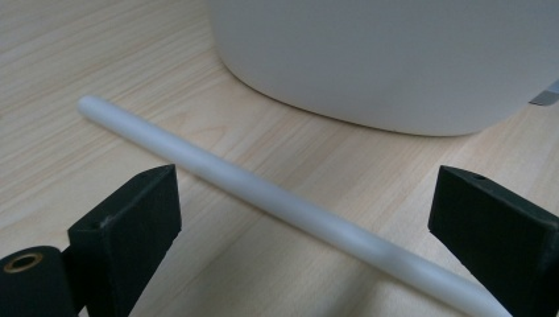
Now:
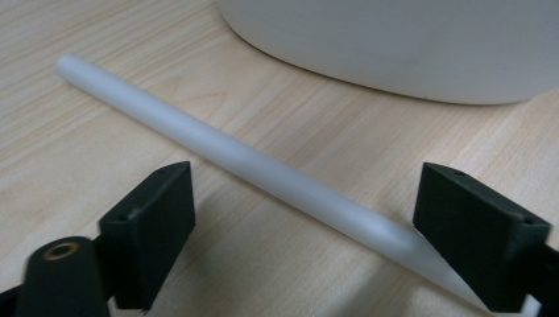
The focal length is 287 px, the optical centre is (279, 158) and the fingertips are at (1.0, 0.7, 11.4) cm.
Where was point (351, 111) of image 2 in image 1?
[333, 142]
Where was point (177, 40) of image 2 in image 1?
[182, 80]
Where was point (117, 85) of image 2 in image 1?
[130, 119]
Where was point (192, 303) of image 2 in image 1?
[199, 310]
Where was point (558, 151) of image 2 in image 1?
[503, 175]
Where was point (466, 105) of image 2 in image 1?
[428, 136]
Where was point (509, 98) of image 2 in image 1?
[465, 129]
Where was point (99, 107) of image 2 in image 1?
[114, 140]
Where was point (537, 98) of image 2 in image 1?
[486, 130]
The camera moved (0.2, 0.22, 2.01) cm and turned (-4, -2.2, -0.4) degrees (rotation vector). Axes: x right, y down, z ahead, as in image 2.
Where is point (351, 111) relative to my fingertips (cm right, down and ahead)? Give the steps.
Match in image 1: (333, 142)
Lens distortion: small
With the camera's turn undone = (333, 142) rotated by (4, 2.2, 0.4) degrees = (345, 122)
Shift in y = 122 - 111 = 11 px
Pixels from centre = 122 - 158 = -36 px
Depth = (focal length * move down - pixels from centre * move ahead) / shift = (287 * 0.22 - (-36) * 2.01) / 11 = (63.14 - (-72.36)) / 11 = 135.5 / 11 = 12.3 cm
Right of the camera = (x - centre x) * depth / focal length = (351 - 279) * 12.3 / 287 = 3.1 cm
Down from the camera = (y - centre y) * depth / focal length = (111 - 158) * 12.3 / 287 = -2.0 cm
From the fingertips = (right, down, depth) - fingertips = (3.1, -2.0, 12.3) - (1.0, 0.7, 11.4) = (2.1, -2.7, 0.9) cm
Between the fingers? no
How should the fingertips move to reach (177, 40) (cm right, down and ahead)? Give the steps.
Match in image 1: (182, 80)
Lens distortion: small
With the camera's turn undone = (182, 80) rotated by (4, 2.2, 0.4) degrees = (193, 58)
Shift in y = 58 - 40 = 18 px
Pixels from centre = 58 - 158 = -100 px
Depth = (focal length * move down - pixels from centre * move ahead) / shift = (287 * 0.22 - (-100) * 2.01) / 18 = (63.14 - (-201)) / 18 = 264.14 / 18 = 14.7 cm
Right of the camera = (x - centre x) * depth / focal length = (177 - 279) * 14.7 / 287 = -5.2 cm
Down from the camera = (y - centre y) * depth / focal length = (40 - 158) * 14.7 / 287 = -6.0 cm
From the fingertips = (right, down, depth) - fingertips = (-5.2, -6.0, 14.7) - (1.0, 0.7, 11.4) = (-6.2, -6.7, 3.3) cm
Between the fingers? no
